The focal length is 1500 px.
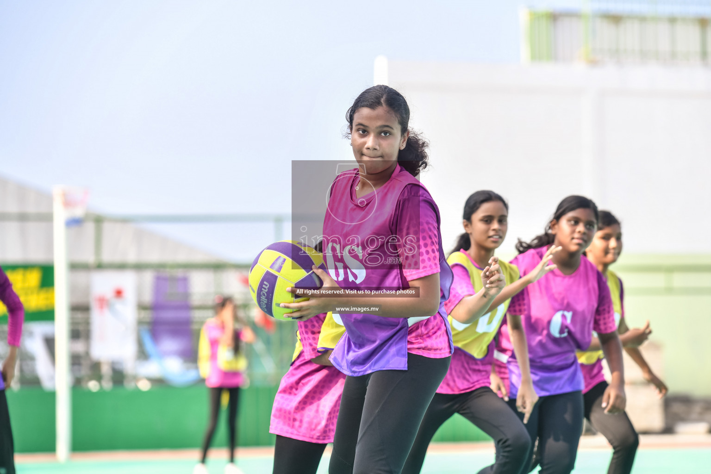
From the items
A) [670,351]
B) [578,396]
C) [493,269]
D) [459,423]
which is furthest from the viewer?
[670,351]

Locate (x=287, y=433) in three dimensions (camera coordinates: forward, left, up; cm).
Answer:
(615, 28, -81)

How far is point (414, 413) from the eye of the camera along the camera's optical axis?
5027 millimetres

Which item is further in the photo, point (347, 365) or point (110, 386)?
point (110, 386)

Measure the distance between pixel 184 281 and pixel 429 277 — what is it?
14.3 meters

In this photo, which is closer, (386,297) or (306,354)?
(386,297)

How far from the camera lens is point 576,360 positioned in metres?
8.45

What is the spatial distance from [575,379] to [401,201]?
3.58 meters

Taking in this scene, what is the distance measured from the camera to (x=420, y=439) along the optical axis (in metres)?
7.49

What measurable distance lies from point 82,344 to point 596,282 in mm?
11380

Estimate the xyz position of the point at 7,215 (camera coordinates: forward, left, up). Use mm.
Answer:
(19062, 4439, 274)

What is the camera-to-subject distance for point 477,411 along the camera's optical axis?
7711 mm

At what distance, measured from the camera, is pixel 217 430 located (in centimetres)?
1830

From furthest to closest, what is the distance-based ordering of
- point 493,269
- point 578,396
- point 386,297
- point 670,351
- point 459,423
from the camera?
point 670,351
point 459,423
point 578,396
point 493,269
point 386,297

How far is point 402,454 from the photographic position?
16.3 ft

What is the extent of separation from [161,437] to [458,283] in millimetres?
11444

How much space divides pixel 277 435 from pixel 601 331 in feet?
9.65

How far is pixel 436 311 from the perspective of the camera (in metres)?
5.04

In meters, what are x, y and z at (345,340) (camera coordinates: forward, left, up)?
(5.64, 0.04, -0.39)

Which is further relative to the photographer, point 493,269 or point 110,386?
point 110,386

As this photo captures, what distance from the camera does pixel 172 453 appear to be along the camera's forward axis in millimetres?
18375

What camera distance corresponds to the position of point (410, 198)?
4.97m

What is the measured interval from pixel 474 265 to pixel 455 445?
10641mm
